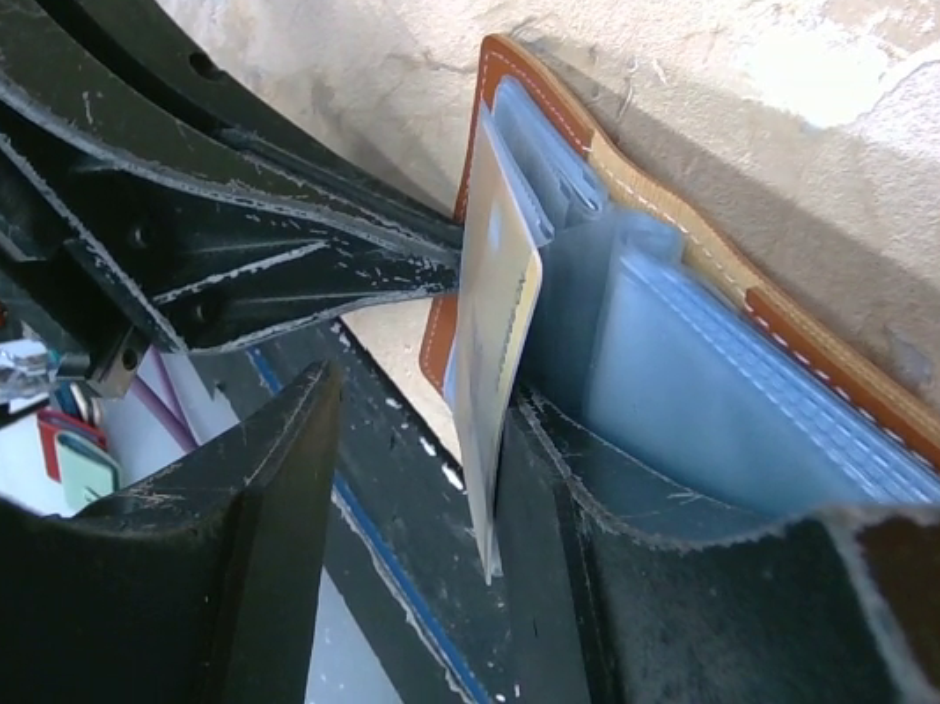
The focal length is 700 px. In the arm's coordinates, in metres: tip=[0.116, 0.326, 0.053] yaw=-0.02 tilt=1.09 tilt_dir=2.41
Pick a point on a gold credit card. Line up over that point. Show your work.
Gold credit card: pixel (499, 293)
Going straight down, the gripper lands at: (538, 343)
Error right in the picture ≈ 0.020 m (measured parallel to the ground, though from here the point appears left of the landing spot)
Error up in the picture ≈ 0.021 m
Picture right, in the arm's axes = (cos(yaw), sin(yaw)) = (cos(-0.02), sin(-0.02)) = (1.000, -0.020)
Picture up, in the arm's axes = (-sin(yaw), cos(yaw)) = (0.020, 1.000)
Move = error right · picture right + error up · picture up = 0.020 · (1.000, -0.020) + 0.021 · (0.020, 1.000) = (0.020, 0.021) m
Target = tip + move = (0.116, 0.326) + (0.020, 0.021) = (0.136, 0.347) m
Distance to move = √(0.020² + 0.021²) = 0.029 m
Lined up already (within 0.02 m)? 0.029 ≥ 0.02, so no
